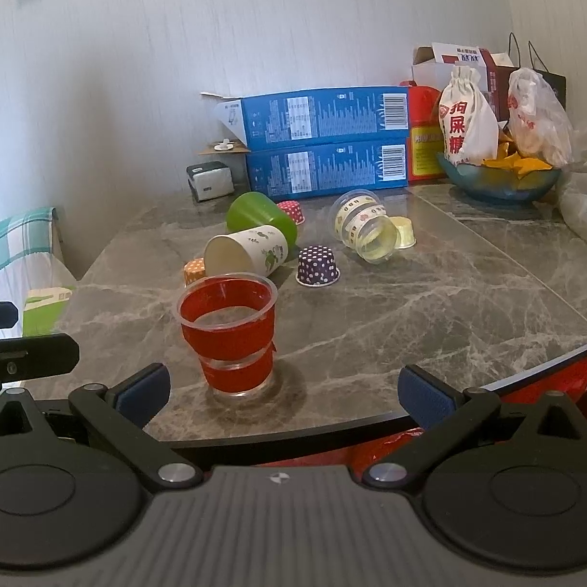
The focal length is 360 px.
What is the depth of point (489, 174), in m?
0.482
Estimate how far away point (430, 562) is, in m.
0.034
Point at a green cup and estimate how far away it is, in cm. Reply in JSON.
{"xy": [252, 209], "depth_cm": 45.2}
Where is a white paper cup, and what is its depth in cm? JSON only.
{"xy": [258, 250], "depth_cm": 36.8}
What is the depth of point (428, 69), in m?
0.719
